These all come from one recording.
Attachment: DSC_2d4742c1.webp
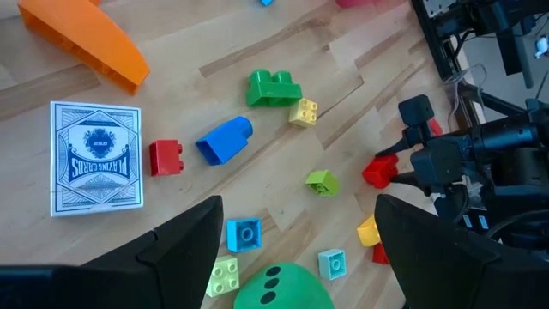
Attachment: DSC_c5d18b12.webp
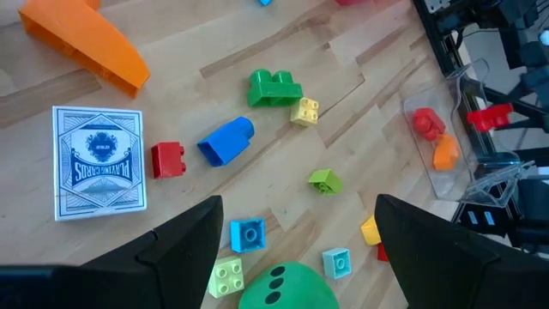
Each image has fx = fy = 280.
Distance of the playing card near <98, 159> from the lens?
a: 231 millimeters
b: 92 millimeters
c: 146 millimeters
a: 231 millimeters

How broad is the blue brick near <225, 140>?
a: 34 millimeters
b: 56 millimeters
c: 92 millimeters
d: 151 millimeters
a: 34 millimeters

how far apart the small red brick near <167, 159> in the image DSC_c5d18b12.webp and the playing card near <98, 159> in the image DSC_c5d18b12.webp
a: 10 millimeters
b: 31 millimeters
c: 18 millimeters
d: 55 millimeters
d: 55 millimeters

